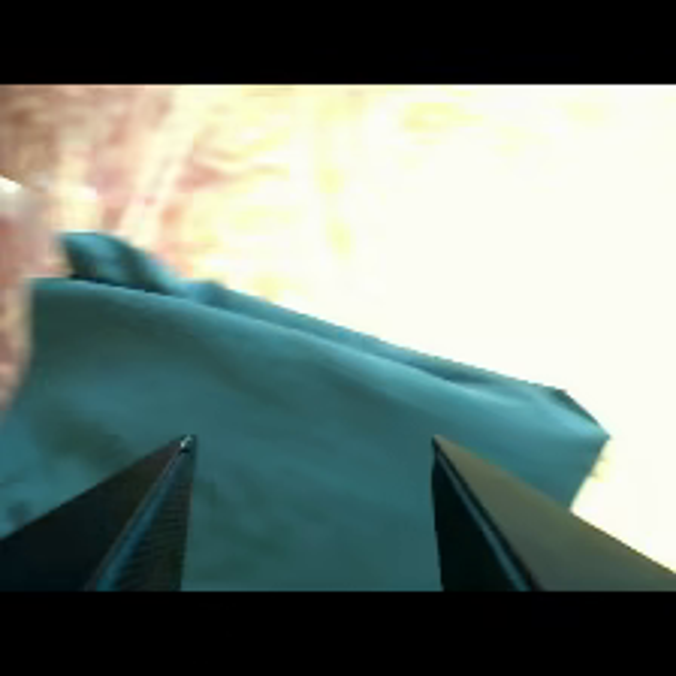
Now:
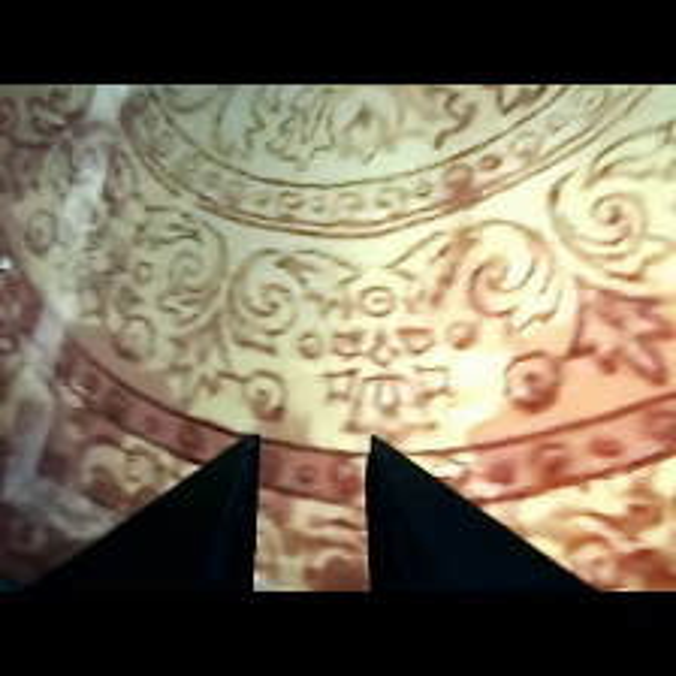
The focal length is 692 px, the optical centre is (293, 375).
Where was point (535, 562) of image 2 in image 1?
on the gripper
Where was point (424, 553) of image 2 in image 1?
on the gripper
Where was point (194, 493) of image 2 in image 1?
on the gripper
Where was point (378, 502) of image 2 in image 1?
on the gripper
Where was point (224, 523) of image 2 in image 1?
on the gripper
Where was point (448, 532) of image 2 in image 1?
on the gripper
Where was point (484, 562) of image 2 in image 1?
on the gripper
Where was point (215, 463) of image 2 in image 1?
on the gripper
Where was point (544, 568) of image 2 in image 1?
on the gripper
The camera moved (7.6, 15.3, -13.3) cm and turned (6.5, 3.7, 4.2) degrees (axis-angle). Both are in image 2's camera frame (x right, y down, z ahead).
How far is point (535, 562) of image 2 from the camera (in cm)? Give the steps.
In image 1: it moves with the camera, so can't triangulate
Depth by eye: about 10.5 cm
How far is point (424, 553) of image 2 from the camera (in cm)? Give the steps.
In image 1: it moves with the camera, so can't triangulate
Depth by eye: about 11.4 cm
